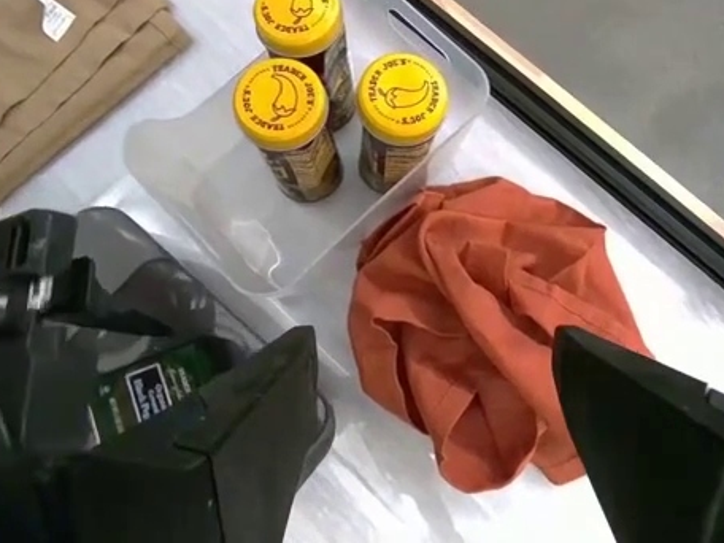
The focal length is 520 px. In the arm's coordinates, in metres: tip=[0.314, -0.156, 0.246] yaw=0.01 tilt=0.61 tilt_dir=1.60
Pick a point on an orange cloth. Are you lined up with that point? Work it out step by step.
Orange cloth: pixel (486, 315)
Where the gripper would land if lowered straight down: (415, 373)
Offset right in the picture ≈ 0.039 m
Offset up in the picture ≈ 0.032 m
Picture right, in the arm's axes = (cos(yaw), sin(yaw)) = (cos(0.01), sin(0.01)) = (1.000, 0.010)
Picture up, in the arm's axes = (-sin(yaw), cos(yaw)) = (-0.010, 1.000)
Move = offset right · picture right + offset up · picture up = 0.039 · (1.000, 0.010) + 0.032 · (-0.010, 1.000) = (0.039, 0.032) m
Goal = tip + move = (0.314, -0.156) + (0.039, 0.032) = (0.353, -0.124) m
Length of the move = √(0.039² + 0.032²) = 0.050 m
Lined up (within 0.02 m)? 0.050 ≥ 0.02, so no
